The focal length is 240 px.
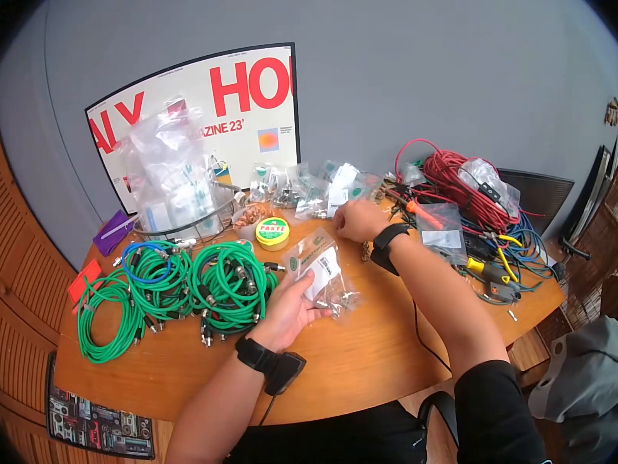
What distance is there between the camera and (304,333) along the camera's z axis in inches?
14.63

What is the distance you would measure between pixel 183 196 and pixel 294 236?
275 mm

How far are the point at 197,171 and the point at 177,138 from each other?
0.10 m

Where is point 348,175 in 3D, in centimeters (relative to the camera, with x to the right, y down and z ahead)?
(11.0, -15.9, 64.1)

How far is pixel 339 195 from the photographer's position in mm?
594

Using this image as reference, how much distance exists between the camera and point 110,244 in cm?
52.2

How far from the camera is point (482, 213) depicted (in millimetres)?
461

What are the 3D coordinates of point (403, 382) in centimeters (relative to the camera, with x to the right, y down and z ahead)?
(15.4, 24.5, 30.8)

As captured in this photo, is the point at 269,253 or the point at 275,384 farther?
the point at 269,253

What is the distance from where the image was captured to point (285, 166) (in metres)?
0.63

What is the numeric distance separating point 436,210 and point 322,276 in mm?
362

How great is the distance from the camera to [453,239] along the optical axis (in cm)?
48.1

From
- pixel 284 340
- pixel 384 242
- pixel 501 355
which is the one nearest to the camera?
pixel 501 355

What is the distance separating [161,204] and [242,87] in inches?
13.07

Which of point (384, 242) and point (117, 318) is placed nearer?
point (384, 242)

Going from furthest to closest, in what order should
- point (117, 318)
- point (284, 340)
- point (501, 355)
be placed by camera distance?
point (117, 318)
point (284, 340)
point (501, 355)

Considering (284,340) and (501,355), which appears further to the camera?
(284,340)

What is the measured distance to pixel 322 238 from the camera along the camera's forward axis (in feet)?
1.42

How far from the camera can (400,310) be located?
1.336 ft

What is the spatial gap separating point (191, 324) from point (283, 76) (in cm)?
56.7

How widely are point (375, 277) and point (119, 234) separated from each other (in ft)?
2.28

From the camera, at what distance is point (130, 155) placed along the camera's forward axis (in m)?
0.43

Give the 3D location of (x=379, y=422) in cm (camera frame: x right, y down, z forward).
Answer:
(15.1, 41.5, 37.4)
